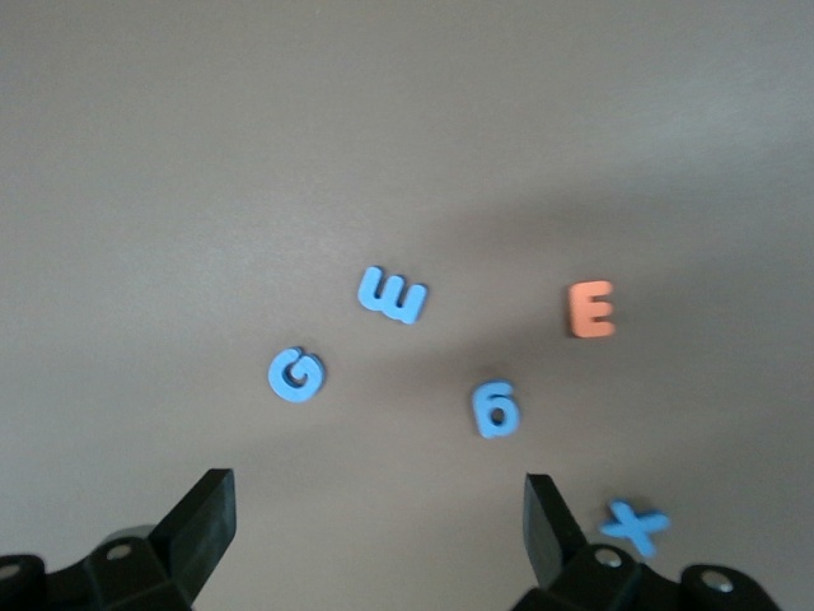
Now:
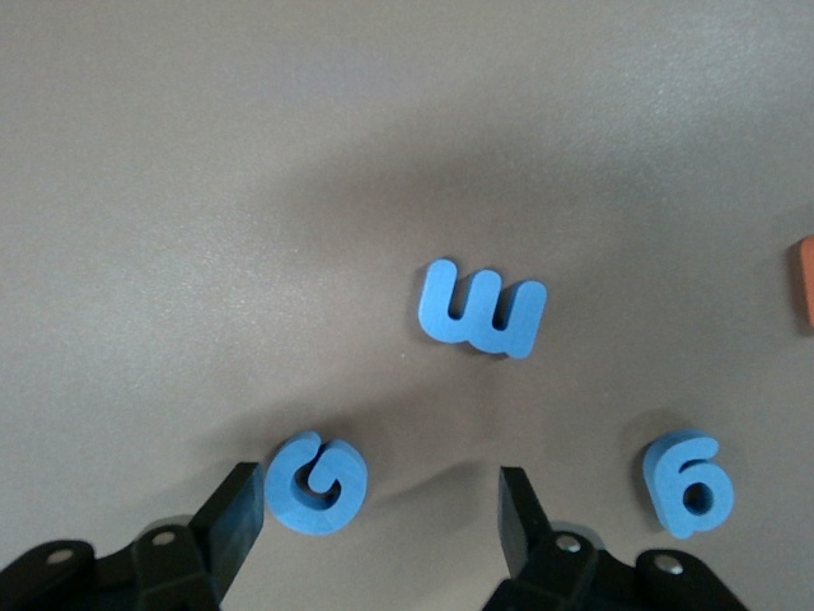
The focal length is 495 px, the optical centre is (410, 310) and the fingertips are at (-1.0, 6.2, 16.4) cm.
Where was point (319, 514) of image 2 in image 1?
[294, 390]
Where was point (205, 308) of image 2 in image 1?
[252, 274]
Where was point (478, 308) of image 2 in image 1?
[389, 294]
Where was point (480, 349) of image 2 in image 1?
[388, 316]
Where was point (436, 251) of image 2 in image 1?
[373, 262]
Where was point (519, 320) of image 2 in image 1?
[409, 304]
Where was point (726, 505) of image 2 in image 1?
[514, 422]
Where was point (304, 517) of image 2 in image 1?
[287, 390]
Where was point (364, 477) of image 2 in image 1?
[320, 375]
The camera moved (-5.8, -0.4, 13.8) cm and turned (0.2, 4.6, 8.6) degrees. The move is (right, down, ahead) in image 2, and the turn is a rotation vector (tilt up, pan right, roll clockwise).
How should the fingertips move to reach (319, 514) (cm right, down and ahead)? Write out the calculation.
Match in image 1: (294, 390)
Lens distortion: small
Corrected for the turn = (294, 390) rotated by (-0.2, -4.6, -8.6) degrees = (265, 413)
Shift in y = 413 − 514 = -101 px
Pixels from centre = 413 − 310 = 103 px
Depth = (focal length × move down − pixels from centre × move ahead) / shift = (495 × (-0.4) − 103 × 13.8) / (-101) = (-198 − 1421.4) / (-101) = -1619.4 / (-101) = 16.0 cm
Right of the camera = (x − centre x) × depth / focal length = (319 − 410) × 16.0 / 495 = -2.9 cm
Down from the camera = (y − centre y) × depth / focal length = (514 − 310) × 16.0 / 495 = 6.6 cm
Offset = (right, down, depth) − fingertips = (-2.9, 6.6, 16.0) − (-1.0, 6.2, 16.4) = (-1.9, 0.4, -0.4) cm
Between the fingers? yes
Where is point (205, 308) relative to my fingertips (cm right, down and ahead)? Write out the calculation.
Match in image 1: (252, 274)
Lens distortion: small
Corrected for the turn = (252, 274) rotated by (-0.2, -4.6, -8.6) degrees = (203, 302)
Shift in y = 302 − 308 = -6 px, too small to triangulate
Estimated depth ≈ 15.4 cm
Right of the camera = (x − centre x) × depth / focal length = (205 − 410) × 15.4 / 495 = -6.4 cm
Down from the camera = (y − centre y) × depth / focal length = (308 − 310) × 15.4 / 495 = -0.1 cm
Offset = (right, down, depth) − fingertips = (-6.4, -0.1, 15.4) − (-1.0, 6.2, 16.4) = (-5.4, -6.3, -1.0) cm
Between the fingers? no
